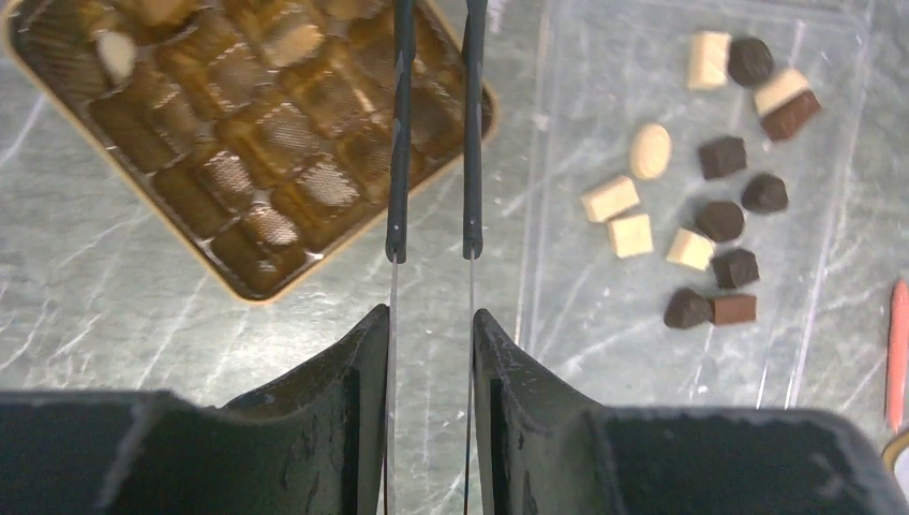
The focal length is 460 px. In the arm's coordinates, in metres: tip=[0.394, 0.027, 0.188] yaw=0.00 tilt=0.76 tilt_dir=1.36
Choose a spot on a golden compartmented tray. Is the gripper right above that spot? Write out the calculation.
Golden compartmented tray: at (228, 93)
Going straight down, the gripper lands at: (397, 248)
Error right in the image ~ -0.100 m
Error up in the image ~ 0.096 m
Image right, in the arm's axes = (cos(yaw), sin(yaw)) = (cos(0.00), sin(0.00)) = (1.000, 0.000)
Image up, in the arm's axes = (-sin(yaw), cos(yaw)) = (0.000, 1.000)
Move = error right * image right + error up * image up = -0.100 * (1.000, 0.000) + 0.096 * (0.000, 1.000) = (-0.100, 0.096) m
Goal = tip + move = (0.394, 0.027) + (-0.100, 0.096) = (0.294, 0.123) m
Distance to move = sqrt((-0.100)**2 + 0.096**2) = 0.139 m
Lined up (within 0.02 m)? 0.139 >= 0.02, so no
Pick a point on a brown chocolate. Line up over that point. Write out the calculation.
Brown chocolate: at (784, 122)
Going straight down, the gripper lands at: (397, 248)
Error right in the image ~ 0.275 m
Error up in the image ~ 0.090 m
Image right, in the arm's axes = (cos(yaw), sin(yaw)) = (cos(0.00), sin(0.00)) = (1.000, 0.000)
Image up, in the arm's axes = (-sin(yaw), cos(yaw)) = (0.000, 1.000)
Move = error right * image right + error up * image up = 0.275 * (1.000, 0.000) + 0.090 * (0.000, 1.000) = (0.275, 0.090) m
Goal = tip + move = (0.394, 0.027) + (0.275, 0.090) = (0.669, 0.117) m
Distance to move = sqrt(0.275**2 + 0.090**2) = 0.289 m
Lined up to begin with (within 0.02 m)? 0.289 >= 0.02, so no
